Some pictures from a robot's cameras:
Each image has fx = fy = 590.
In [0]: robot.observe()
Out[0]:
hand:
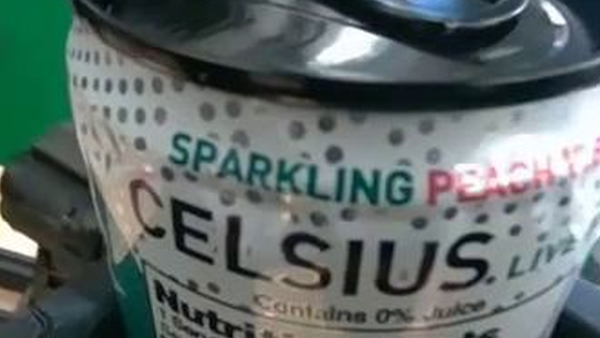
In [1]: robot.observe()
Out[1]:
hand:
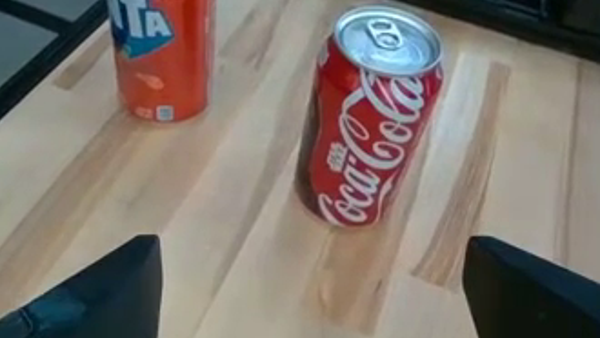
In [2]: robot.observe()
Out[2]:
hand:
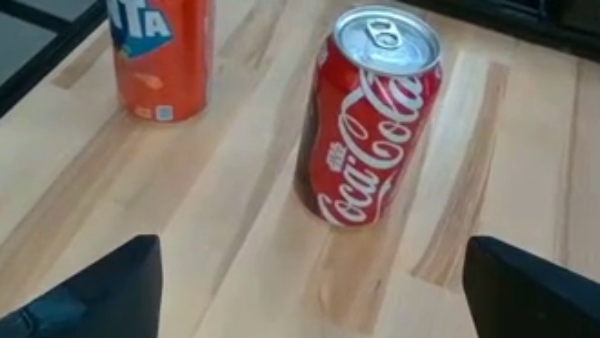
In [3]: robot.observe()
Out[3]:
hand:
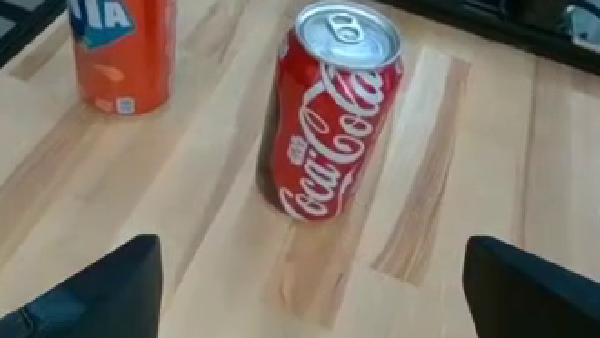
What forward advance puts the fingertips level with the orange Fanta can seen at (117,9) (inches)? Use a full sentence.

To be level with the orange Fanta can seen at (117,9), the gripper must still advance 9.7 inches.

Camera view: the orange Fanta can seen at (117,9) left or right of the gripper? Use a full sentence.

The side of the gripper that the orange Fanta can seen at (117,9) is on is the left.

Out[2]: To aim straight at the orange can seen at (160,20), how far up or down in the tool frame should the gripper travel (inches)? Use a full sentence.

In the wrist camera image, the vertical offset of the orange can seen at (160,20) from the gripper's pointing line is 0.5 inches up.

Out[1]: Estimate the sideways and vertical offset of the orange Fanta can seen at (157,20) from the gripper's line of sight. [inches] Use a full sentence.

To aim the arm at the orange Fanta can seen at (157,20), jog it 3.1 inches to the left and 0.5 inches up.

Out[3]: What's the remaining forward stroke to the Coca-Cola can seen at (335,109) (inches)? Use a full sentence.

Along where the gripper points, the separation between its tips and the Coca-Cola can seen at (335,109) is 7.3 inches.

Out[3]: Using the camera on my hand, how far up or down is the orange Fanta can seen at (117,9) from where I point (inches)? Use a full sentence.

Seen from the wrist camera, the orange Fanta can seen at (117,9) sits off the gripper axis vertically, at 0.8 inches up.

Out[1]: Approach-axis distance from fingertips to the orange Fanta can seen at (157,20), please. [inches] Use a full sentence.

Ignoring sideways offset, the orange Fanta can seen at (157,20) is ahead of the fingertips along the tool axis by 9.9 inches.

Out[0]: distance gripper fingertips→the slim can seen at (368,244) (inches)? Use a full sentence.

Measured at the fingertips, my distance to the slim can seen at (368,244) is 2.3 inches.

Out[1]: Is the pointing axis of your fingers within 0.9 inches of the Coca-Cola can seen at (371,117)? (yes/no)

no

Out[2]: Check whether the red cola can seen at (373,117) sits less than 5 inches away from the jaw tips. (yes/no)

no

